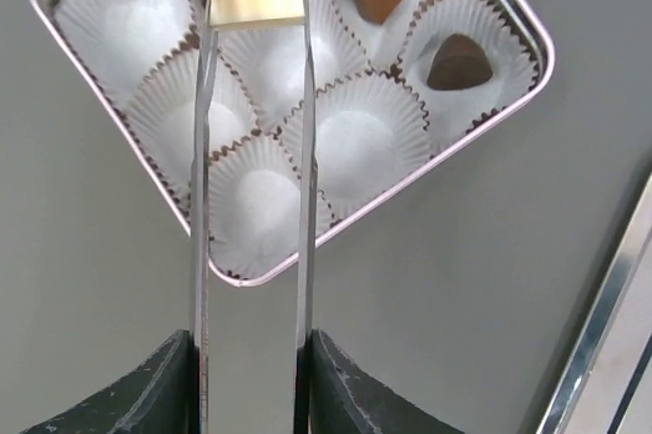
Query: The pink box seen at (239, 274) from the cream chocolate seen at (253, 1), distance? (in centimeters)
Result: 12.3
Query: Farther one, the cream chocolate seen at (253, 1) or the dark heart-shaped chocolate seen at (459, 65)?
Result: dark heart-shaped chocolate
Query: open gripper how much for the dark heart-shaped chocolate seen at (459, 65)? (in centimeters)
Result: 2.6
